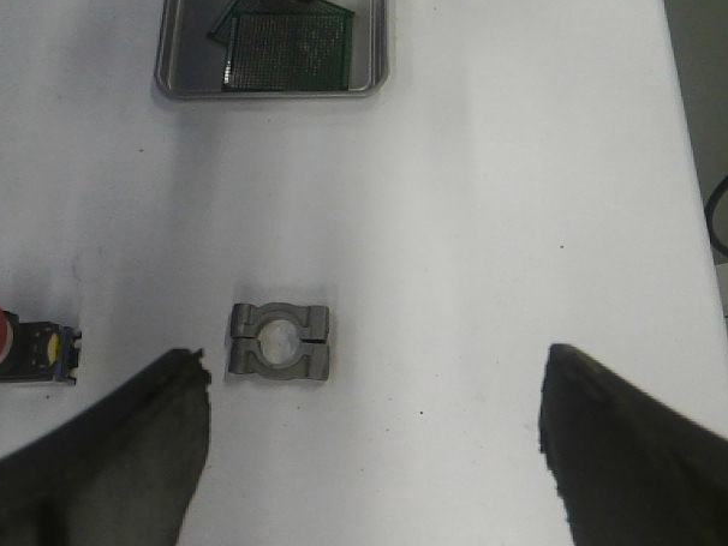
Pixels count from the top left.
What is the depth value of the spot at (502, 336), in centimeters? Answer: 32.2 cm
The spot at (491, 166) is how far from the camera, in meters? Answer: 0.349 m
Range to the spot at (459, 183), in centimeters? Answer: 34.7 cm
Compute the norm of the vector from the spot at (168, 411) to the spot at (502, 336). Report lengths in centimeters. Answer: 24.9 cm
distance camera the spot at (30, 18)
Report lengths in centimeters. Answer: 38.9 cm
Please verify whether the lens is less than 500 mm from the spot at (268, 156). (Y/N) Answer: Y
